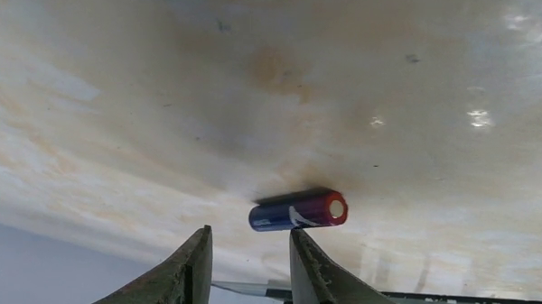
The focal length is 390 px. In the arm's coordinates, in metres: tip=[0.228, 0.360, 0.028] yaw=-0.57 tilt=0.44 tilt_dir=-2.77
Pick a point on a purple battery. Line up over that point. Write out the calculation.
Purple battery: at (318, 209)
Going straight down, the gripper lands at: (254, 218)
Error right in the picture ≈ 0.021 m
Error up in the picture ≈ 0.031 m
Picture right, in the arm's axes = (cos(yaw), sin(yaw)) = (cos(-0.57), sin(-0.57)) = (0.842, -0.540)
Picture up, in the arm's axes = (-sin(yaw), cos(yaw)) = (0.540, 0.842)
Move = error right × picture right + error up × picture up = 0.021 × (0.842, -0.540) + 0.031 × (0.540, 0.842) = (0.034, 0.015) m
New position = tip + move = (0.228, 0.360) + (0.034, 0.015) = (0.262, 0.375) m
Length of the move = √(0.034² + 0.015²) = 0.037 m
Lined up to begin with (within 0.02 m)? 0.037 ≥ 0.02, so no
